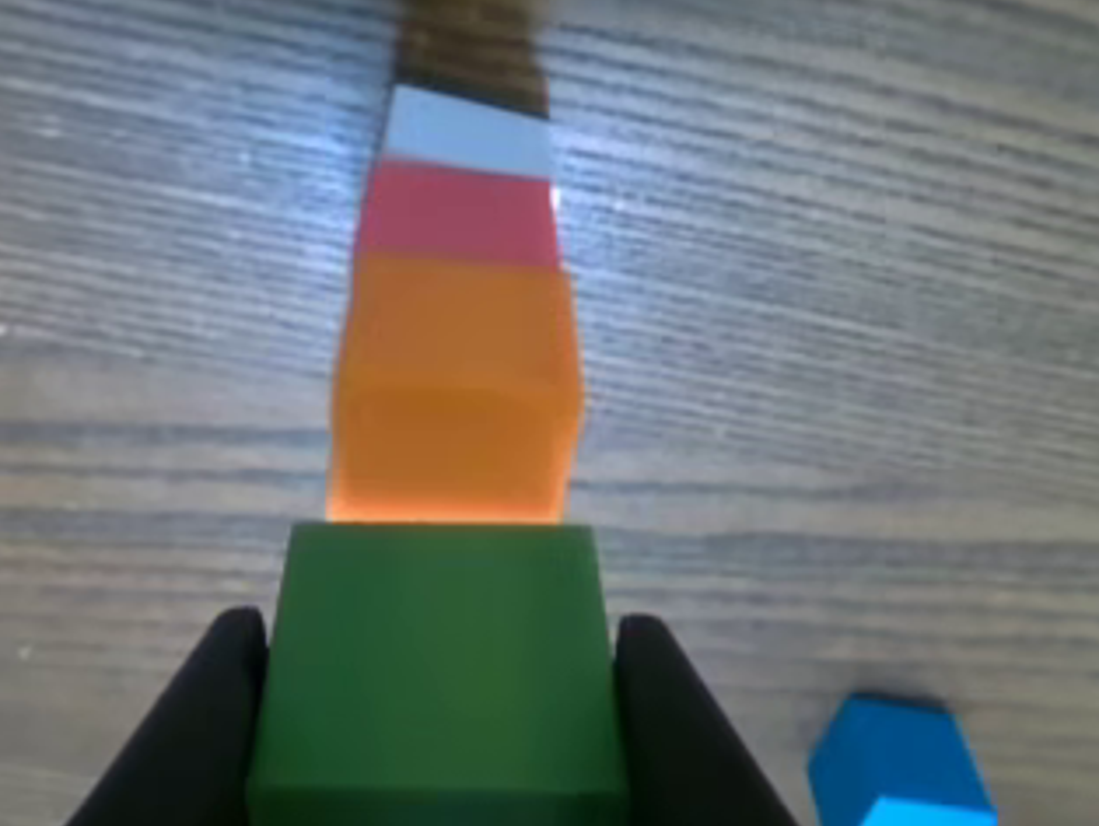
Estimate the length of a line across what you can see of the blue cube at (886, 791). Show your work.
Actual span ≈ 3.6 cm
Edge pixels: (810, 781), (990, 805)
Span in the image = sqrt((990 - 810)^2 + (805 - 781)^2) = 182 px
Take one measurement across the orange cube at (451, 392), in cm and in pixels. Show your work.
Actual span ≈ 2.6 cm
Edge pixels: (333, 387), (581, 399)
Span in the image = sqrt((581 - 333)^2 + (399 - 387)^2) = 248 px
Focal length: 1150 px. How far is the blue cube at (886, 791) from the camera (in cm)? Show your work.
Distance = focal length * actual span / span in the image = 1150 * 3.6 / 182 = 22.7 cm
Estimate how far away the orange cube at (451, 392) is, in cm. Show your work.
Distance = focal length * actual span / span in the image = 1150 * 2.6 / 248 = 12.1 cm
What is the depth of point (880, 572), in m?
0.227
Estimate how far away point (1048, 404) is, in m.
0.206
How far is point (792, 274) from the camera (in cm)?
19.4
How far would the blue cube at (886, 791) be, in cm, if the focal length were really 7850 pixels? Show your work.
Distance = focal length * actual span / span in the image = 7850 * 3.6 / 182 = 155.3 cm
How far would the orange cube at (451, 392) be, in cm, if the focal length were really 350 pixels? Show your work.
Distance = focal length * actual span / span in the image = 350 * 2.6 / 248 = 3.7 cm
